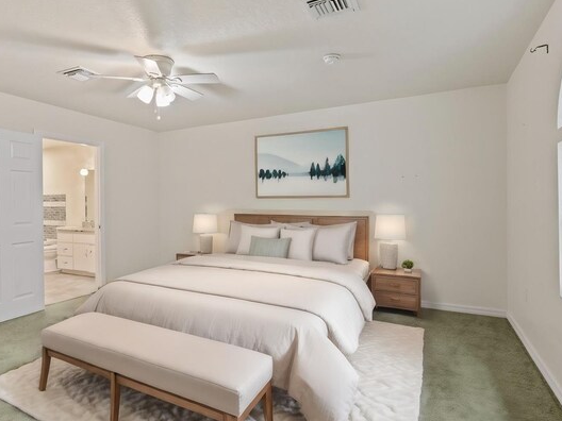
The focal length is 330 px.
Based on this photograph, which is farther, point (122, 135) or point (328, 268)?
point (122, 135)

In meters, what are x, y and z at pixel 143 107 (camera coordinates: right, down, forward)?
(-1.76, -1.31, 4.12)

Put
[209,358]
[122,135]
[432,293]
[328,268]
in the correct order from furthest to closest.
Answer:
1. [122,135]
2. [432,293]
3. [328,268]
4. [209,358]

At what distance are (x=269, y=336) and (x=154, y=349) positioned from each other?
68 centimetres

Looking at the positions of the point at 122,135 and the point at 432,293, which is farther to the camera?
the point at 122,135

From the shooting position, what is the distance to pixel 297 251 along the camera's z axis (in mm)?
3859

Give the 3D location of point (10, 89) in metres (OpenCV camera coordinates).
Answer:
(-2.86, -1.28, 3.32)

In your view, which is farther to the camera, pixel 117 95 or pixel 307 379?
pixel 117 95

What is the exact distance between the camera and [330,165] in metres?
4.39

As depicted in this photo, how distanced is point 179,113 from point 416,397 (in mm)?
4025

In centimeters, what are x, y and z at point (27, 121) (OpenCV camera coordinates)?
(-295, -103, 366)

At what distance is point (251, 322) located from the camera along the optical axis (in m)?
2.14

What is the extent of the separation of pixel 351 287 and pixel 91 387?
2099mm

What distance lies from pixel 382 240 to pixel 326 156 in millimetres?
1276

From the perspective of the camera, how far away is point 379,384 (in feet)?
7.73

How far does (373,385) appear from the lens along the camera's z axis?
2344mm

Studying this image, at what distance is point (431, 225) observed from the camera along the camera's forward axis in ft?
13.0

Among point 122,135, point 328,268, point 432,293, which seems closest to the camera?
point 328,268

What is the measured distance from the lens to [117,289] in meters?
2.67

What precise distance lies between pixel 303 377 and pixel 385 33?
7.78 ft

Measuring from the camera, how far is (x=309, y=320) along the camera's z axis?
215 centimetres

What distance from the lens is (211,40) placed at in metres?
2.42

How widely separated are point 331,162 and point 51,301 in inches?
159
